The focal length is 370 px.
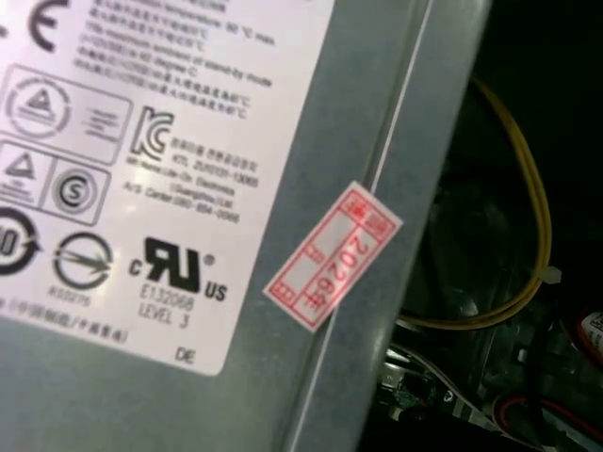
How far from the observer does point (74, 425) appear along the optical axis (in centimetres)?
3.8

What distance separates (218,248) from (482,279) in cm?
19.2

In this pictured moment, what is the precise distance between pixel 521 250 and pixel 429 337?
0.07 m

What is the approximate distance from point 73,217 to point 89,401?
1.9 cm

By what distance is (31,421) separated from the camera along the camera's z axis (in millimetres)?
38

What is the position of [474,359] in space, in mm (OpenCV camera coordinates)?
(90, 67, 193)

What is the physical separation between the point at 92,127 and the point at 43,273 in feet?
0.05

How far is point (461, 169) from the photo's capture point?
195 mm

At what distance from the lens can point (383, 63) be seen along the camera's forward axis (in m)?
0.04

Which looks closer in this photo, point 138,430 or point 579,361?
point 138,430

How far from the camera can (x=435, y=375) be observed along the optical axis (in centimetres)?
18.0

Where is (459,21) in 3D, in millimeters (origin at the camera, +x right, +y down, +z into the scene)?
(17, -23, 41)

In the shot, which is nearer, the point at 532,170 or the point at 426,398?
the point at 532,170

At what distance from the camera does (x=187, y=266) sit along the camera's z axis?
1.53 inches

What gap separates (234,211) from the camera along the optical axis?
0.128 feet

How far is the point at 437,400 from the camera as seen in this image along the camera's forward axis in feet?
0.60

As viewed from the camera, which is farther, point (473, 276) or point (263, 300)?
point (473, 276)

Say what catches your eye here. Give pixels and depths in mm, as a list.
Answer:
- grey power supply (189,189): 39 mm
